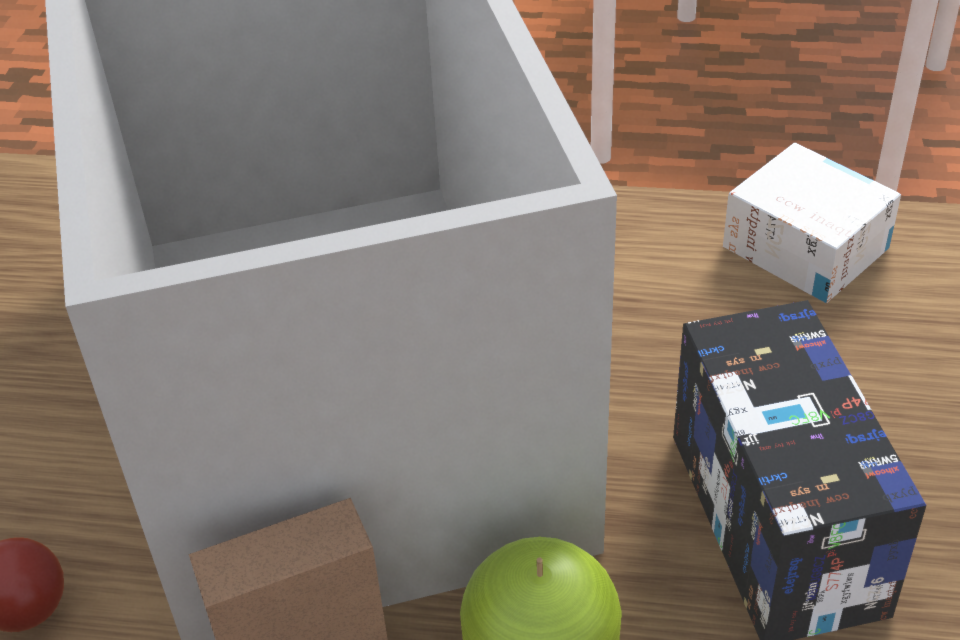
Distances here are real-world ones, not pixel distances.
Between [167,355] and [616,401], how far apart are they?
0.968 feet

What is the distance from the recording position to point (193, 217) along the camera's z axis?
0.82 m

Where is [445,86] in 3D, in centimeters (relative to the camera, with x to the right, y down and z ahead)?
(-1.9, -12.9, 75.9)

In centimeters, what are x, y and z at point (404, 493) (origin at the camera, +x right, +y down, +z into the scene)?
(-3.2, 7.4, 58.9)

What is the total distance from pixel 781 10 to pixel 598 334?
1.71 meters

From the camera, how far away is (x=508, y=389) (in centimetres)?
56.2

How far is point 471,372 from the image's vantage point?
0.55m

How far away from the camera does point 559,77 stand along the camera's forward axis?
2.03 metres

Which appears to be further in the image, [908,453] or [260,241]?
[260,241]

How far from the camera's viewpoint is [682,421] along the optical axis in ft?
2.24

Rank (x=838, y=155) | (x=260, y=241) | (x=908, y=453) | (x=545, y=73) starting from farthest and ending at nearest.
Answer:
(x=838, y=155) → (x=260, y=241) → (x=908, y=453) → (x=545, y=73)

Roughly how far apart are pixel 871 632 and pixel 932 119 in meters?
1.44

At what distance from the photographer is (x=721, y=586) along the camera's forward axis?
0.64 metres

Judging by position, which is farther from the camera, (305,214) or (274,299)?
(305,214)

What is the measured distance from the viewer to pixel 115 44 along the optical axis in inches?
28.86

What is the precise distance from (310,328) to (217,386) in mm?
43

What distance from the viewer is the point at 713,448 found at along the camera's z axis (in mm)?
637

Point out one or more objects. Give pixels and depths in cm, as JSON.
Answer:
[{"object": "box", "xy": [793, 472], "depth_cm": 58.2}]
